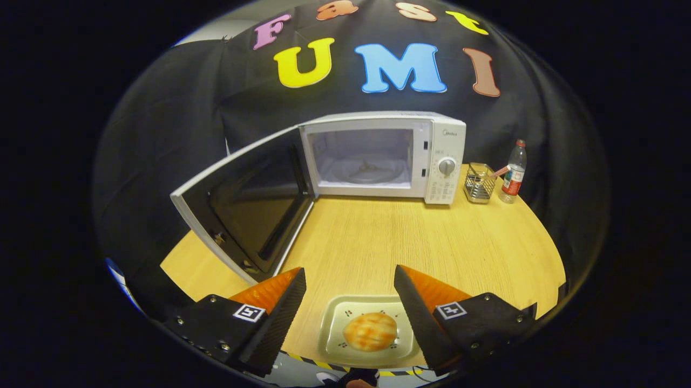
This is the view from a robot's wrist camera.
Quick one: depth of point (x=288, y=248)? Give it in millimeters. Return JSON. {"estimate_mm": 349}
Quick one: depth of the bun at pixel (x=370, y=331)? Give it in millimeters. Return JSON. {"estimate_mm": 167}
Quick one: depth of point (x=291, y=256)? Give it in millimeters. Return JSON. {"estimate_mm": 357}
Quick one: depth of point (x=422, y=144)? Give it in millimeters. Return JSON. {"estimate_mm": 345}
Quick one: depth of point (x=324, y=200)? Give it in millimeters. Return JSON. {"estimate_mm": 513}
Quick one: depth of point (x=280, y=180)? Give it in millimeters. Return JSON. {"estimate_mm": 348}
